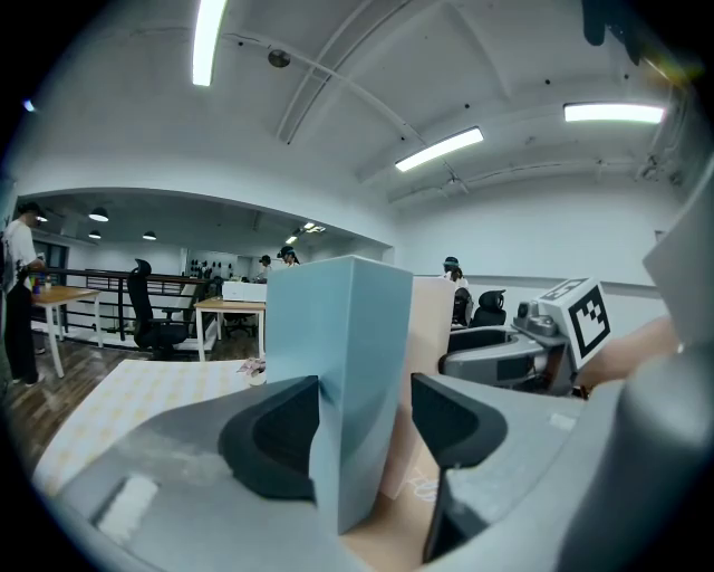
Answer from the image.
(1) Estimate the real-world distance between the blue box located at (x=335, y=335) and the point at (x=456, y=203).
Solution: 3.56 m
(2) Which is the more faraway one, the blue box located at (x=335, y=335) or the point at (x=442, y=193)?
Solution: The point at (x=442, y=193)
(3) How far off is the point at (x=301, y=411) from whoever took this picture?
Solution: 0.07 m
(4) Which is nearer in depth, the point at (x=235, y=344) or the point at (x=438, y=188)?
Solution: The point at (x=235, y=344)
(5) farther from camera: the point at (x=501, y=270) than the point at (x=456, y=203)? Return a boolean.
Solution: False
(6) How much distance separates the camera from the point at (x=326, y=324)?
Solution: 0.10 m
(7) The point at (x=501, y=270) to the point at (x=326, y=324), how far?
Solution: 2.99 m
